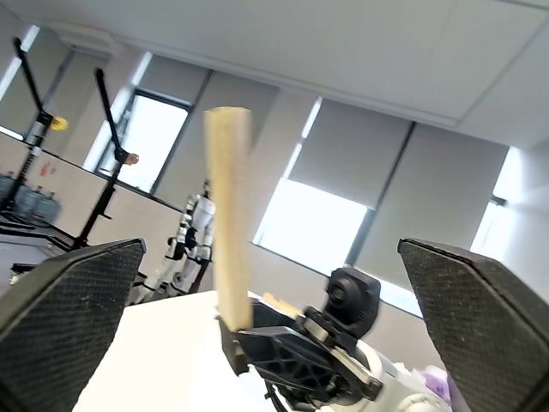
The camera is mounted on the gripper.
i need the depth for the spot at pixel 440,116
2.163 metres.
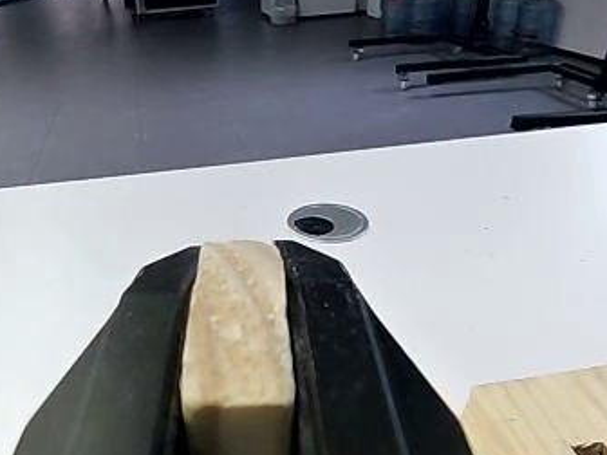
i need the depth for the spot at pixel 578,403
0.225 metres.
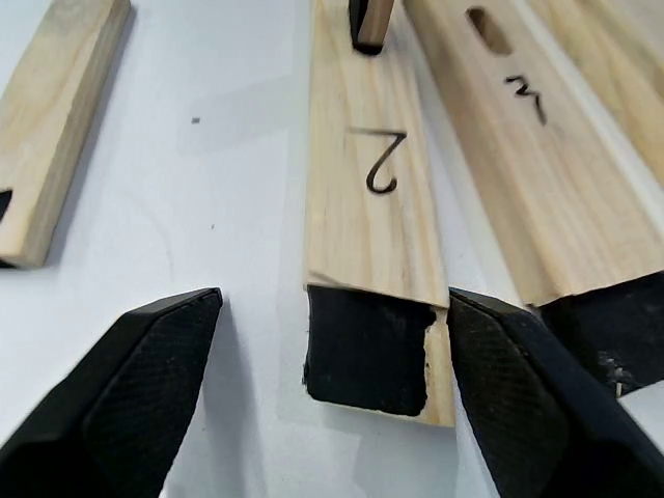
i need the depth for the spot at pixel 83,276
0.107 metres.
